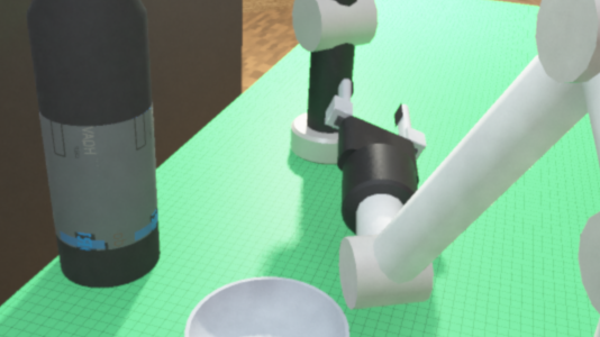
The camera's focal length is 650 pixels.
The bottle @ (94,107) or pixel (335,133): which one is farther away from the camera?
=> Pixel (335,133).
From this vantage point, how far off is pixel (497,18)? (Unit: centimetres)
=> Approx. 145.2 centimeters.
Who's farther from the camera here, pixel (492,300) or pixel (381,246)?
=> Pixel (492,300).
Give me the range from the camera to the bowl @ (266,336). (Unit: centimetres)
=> Approx. 53.0 centimeters.
